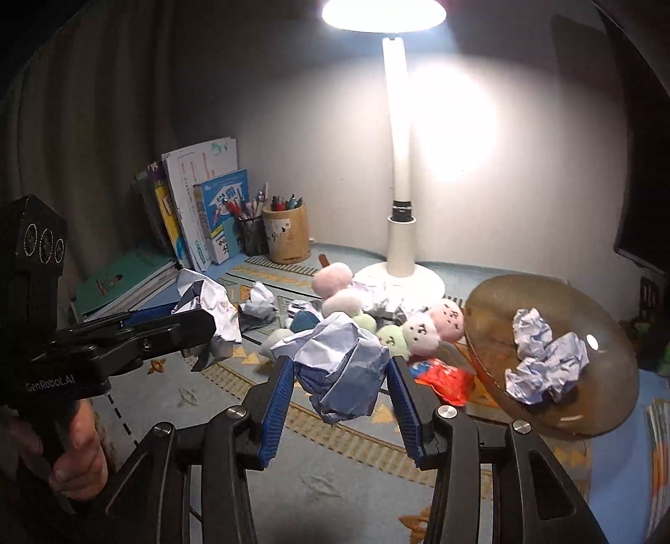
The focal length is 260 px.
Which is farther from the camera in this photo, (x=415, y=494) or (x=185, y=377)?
(x=185, y=377)

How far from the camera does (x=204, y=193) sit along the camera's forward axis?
484 mm

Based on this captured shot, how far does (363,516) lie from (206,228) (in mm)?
614

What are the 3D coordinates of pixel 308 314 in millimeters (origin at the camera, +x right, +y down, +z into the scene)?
(-34, 22, 303)

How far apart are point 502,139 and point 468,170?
8.7 centimetres

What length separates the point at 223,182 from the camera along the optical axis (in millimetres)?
520

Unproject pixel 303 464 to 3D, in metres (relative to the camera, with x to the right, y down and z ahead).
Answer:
(-0.033, 0.161, 0.208)

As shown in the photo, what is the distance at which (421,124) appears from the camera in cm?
34.9

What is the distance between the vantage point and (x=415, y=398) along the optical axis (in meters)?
0.087

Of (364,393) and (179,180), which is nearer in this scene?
(364,393)

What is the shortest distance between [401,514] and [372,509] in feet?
0.085

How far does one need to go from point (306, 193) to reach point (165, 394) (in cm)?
47.8

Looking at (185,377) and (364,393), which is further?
(185,377)

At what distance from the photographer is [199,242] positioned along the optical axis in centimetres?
54.3

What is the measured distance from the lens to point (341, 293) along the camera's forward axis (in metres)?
0.329

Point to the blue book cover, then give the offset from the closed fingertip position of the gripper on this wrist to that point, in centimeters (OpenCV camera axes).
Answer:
(224, 201), offset (-27.3, -26.5, 41.8)

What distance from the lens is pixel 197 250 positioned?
543mm

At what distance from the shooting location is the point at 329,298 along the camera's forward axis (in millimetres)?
334
